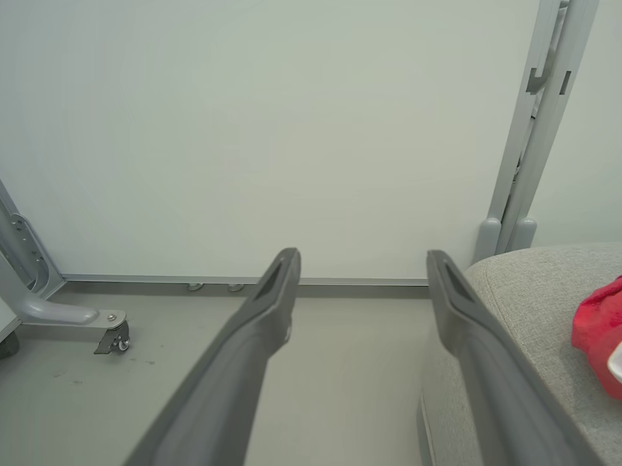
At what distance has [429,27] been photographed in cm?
43.3

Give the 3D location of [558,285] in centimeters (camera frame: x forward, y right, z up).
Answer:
(26.4, 22.9, -4.9)

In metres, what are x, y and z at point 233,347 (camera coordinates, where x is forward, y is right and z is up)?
(0.076, -0.018, -0.027)

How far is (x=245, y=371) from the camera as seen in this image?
0.073m

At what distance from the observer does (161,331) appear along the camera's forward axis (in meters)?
0.724

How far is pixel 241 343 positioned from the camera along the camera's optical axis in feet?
0.253

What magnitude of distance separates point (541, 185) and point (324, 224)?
0.409 metres

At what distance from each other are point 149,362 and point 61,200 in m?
0.365

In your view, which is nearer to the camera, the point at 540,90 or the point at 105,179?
the point at 540,90

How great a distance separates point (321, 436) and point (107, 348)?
0.433 metres

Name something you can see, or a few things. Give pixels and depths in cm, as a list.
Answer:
- pale wall panel (260, 129): 54.7 cm

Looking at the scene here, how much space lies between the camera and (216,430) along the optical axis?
2.38 inches

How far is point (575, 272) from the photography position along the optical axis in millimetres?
273

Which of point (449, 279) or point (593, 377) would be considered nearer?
point (449, 279)

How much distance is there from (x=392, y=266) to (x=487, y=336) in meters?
0.610

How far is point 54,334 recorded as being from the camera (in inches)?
29.37

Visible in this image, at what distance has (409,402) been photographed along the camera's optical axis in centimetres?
52.7

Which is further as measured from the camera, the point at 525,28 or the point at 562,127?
the point at 562,127
